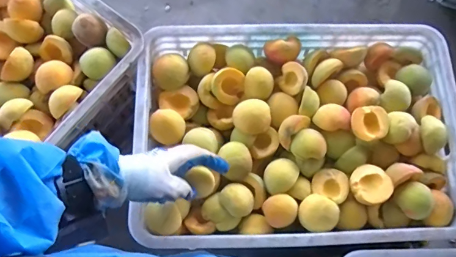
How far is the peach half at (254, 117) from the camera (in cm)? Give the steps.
Opposite edges: (232, 117), (271, 117)
Physical size ≈ 6.4 cm
Size in pixels = 271 - 232 = 39 px
Focal length ≈ 380 px
Distance = focal length · physical size / size in pixels = 380 · 6.4 / 39 = 62.4 cm
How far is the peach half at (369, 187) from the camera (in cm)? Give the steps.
Opposite edges: (349, 185), (393, 185)
Physical size ≈ 6.9 cm
Size in pixels = 393 - 349 = 44 px
Distance = focal length · physical size / size in pixels = 380 · 6.9 / 44 = 59.6 cm
